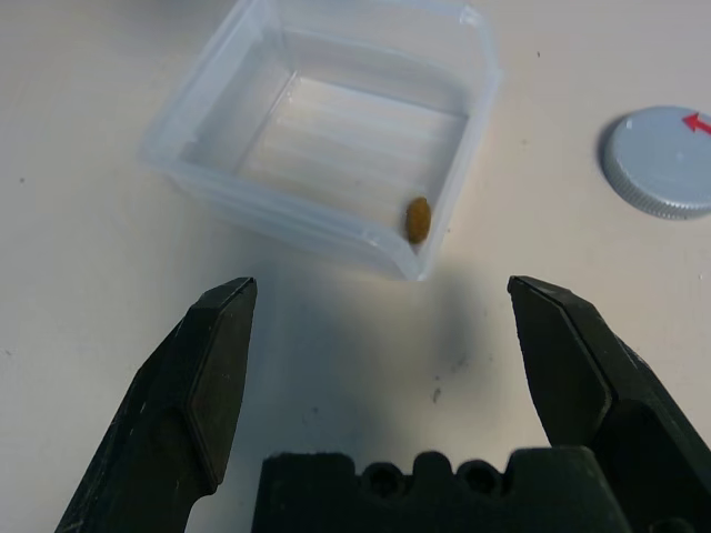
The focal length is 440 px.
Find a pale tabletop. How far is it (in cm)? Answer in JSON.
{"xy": [367, 354], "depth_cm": 13.3}
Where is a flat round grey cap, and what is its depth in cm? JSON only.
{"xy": [664, 164], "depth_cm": 14.2}
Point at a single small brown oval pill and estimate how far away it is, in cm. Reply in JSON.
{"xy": [419, 221], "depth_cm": 14.4}
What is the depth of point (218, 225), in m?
0.160
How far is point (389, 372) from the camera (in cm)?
13.0
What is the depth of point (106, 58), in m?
0.213
